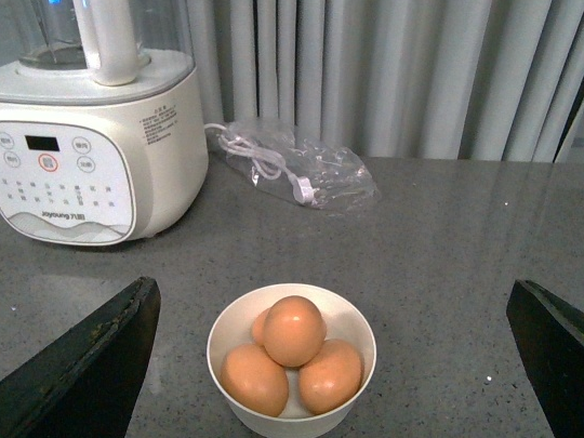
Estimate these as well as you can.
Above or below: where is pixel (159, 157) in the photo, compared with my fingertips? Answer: above
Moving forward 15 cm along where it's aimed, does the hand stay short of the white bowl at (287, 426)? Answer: no
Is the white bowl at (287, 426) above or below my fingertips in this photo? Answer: below
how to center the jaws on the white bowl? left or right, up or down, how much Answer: left by 1.1 cm, down by 18.5 cm
